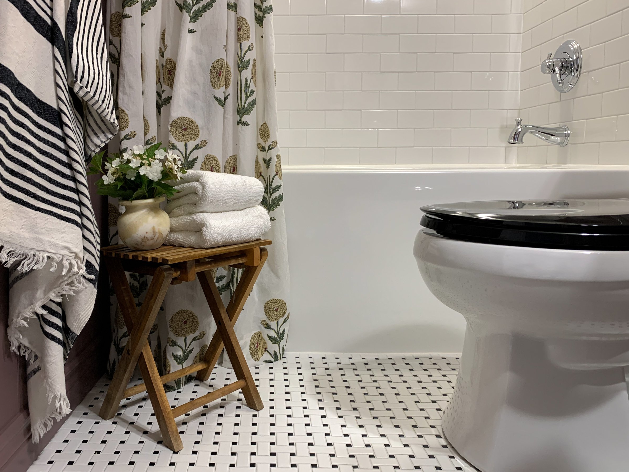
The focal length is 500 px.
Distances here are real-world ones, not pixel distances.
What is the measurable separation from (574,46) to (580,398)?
1489 millimetres

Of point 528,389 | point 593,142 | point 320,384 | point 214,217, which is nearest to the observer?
point 528,389

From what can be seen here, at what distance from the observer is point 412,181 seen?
157 cm

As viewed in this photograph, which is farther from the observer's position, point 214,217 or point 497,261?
point 214,217

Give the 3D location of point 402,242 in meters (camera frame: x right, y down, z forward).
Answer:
(0.28, 0.02, 1.60)

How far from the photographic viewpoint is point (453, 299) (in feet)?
3.30

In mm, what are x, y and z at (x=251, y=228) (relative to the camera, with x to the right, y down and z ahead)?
(-156, -18, 1237)

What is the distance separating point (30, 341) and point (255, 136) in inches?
33.4

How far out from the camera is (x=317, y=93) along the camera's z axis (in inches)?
92.6

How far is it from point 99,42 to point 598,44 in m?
1.65

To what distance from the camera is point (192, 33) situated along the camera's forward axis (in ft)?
4.61

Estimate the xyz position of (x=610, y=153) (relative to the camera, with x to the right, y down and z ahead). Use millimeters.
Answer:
(1013, -282, 1729)

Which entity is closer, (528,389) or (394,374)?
(528,389)

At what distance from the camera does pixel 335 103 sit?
2.35m

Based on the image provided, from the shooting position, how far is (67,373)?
3.91ft

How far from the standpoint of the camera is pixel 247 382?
1.26 meters

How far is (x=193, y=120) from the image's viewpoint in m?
1.41

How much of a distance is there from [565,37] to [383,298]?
1309 millimetres

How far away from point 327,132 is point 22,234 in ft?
5.67

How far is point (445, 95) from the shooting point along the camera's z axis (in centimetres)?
237

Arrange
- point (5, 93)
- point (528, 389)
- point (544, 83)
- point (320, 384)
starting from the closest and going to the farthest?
1. point (5, 93)
2. point (528, 389)
3. point (320, 384)
4. point (544, 83)

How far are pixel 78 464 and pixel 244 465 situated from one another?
333 mm
